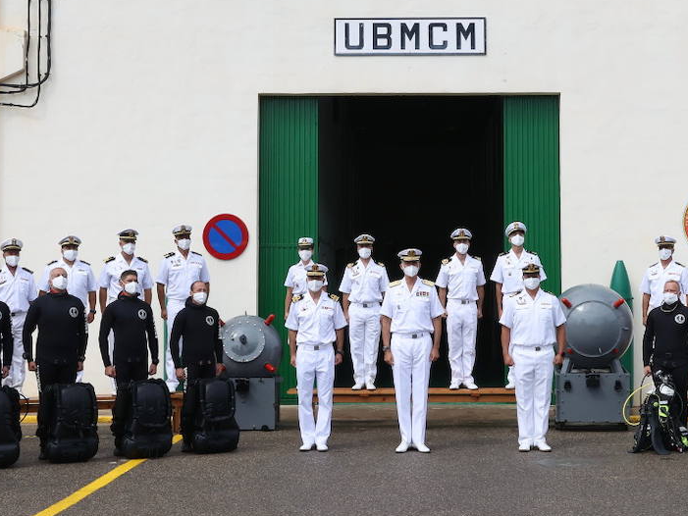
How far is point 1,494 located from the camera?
9788 mm

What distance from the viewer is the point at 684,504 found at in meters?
8.83

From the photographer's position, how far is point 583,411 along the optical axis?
45.6ft

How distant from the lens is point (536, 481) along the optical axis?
10.1m

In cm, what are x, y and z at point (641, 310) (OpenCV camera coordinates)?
(407, 72, 1613)

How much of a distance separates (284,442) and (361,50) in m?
6.16

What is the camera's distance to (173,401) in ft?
44.0

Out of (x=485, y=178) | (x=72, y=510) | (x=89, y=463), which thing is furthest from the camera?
(x=485, y=178)

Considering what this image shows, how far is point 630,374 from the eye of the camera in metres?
15.1

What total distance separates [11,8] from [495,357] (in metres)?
11.7

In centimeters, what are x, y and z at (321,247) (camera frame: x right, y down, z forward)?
(-36, -17, 1946)

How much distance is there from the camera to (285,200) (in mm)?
16943

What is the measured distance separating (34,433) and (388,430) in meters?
4.19

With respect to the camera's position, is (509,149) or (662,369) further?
(509,149)

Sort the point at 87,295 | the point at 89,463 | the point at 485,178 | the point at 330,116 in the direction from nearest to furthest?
1. the point at 89,463
2. the point at 87,295
3. the point at 330,116
4. the point at 485,178

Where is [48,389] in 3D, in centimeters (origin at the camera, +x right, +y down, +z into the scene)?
(-281, 126, 1158)

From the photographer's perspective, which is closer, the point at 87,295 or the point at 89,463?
the point at 89,463

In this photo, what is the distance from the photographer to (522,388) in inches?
483

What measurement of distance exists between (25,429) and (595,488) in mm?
7754

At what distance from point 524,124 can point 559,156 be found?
693mm

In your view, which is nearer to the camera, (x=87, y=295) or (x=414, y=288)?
(x=414, y=288)

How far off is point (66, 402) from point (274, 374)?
3.26 meters

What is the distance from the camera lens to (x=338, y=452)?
12183 millimetres
